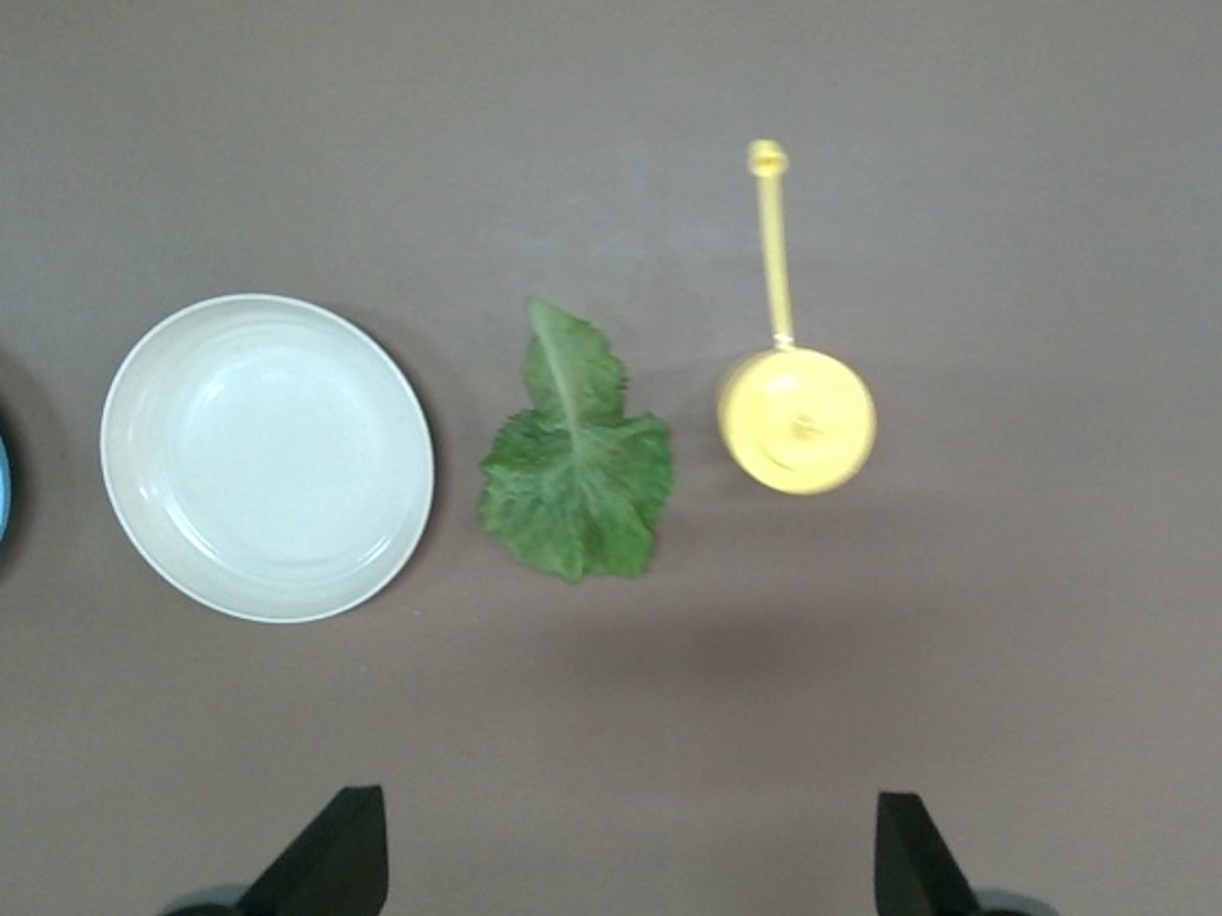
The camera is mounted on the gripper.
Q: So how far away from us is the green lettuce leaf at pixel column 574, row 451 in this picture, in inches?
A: Roughly 19.8 inches.
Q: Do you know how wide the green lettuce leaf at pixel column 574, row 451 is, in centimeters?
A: 11.0 centimeters
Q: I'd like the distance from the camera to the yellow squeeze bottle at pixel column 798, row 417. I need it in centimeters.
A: Looks like 37.2 centimeters.
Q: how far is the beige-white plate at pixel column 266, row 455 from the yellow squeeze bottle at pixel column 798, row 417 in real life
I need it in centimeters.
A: That's roughly 34.2 centimeters.
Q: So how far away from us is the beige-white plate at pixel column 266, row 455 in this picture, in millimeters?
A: 513 millimeters or so.
